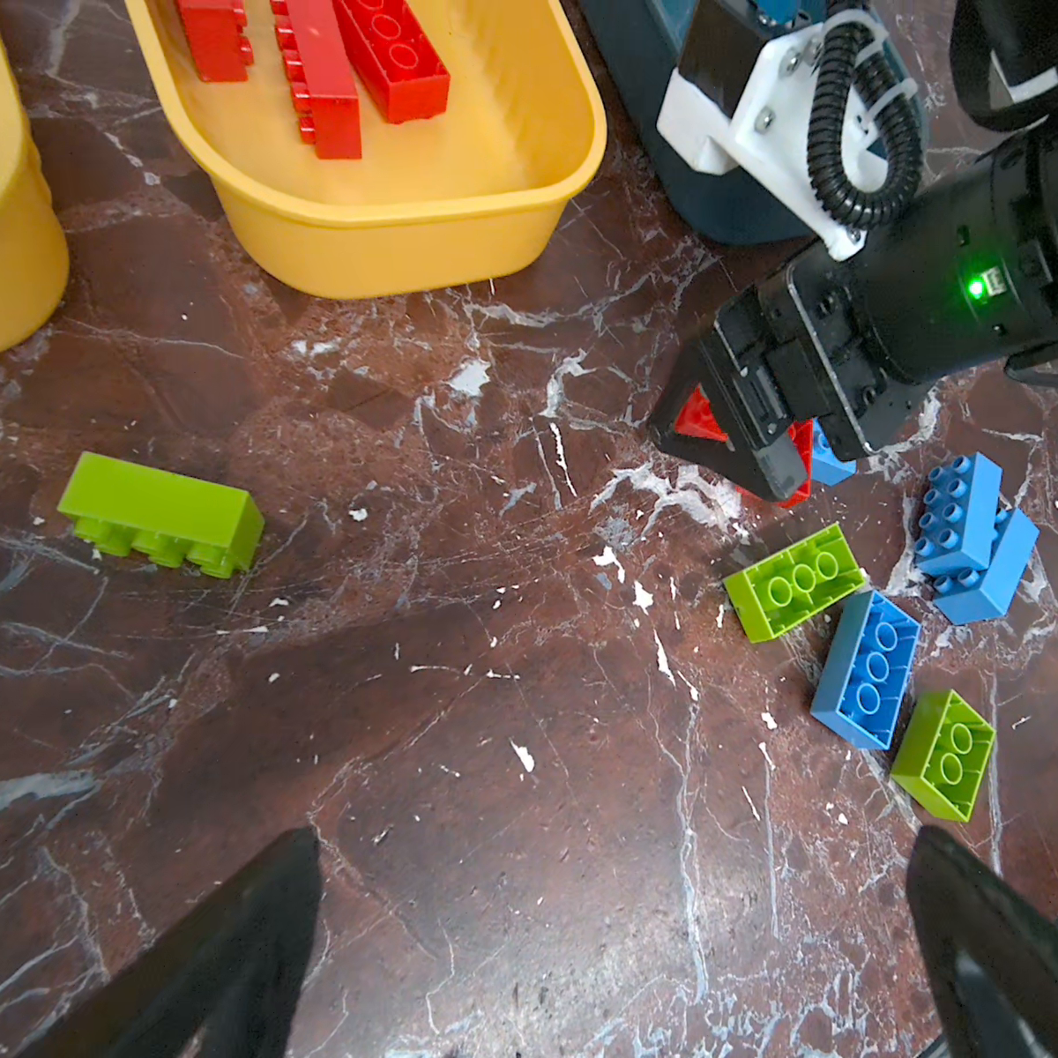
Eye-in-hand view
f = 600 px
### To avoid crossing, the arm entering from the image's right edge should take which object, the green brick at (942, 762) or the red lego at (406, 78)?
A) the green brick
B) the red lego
A

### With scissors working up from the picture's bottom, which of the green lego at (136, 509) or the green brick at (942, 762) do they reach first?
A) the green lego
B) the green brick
B

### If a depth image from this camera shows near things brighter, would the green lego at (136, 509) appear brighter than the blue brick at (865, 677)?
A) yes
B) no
A

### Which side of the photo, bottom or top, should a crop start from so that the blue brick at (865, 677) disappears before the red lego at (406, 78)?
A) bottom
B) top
A

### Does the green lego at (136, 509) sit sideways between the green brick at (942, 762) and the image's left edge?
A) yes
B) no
A

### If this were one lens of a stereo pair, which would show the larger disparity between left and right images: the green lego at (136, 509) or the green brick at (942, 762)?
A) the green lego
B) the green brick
A

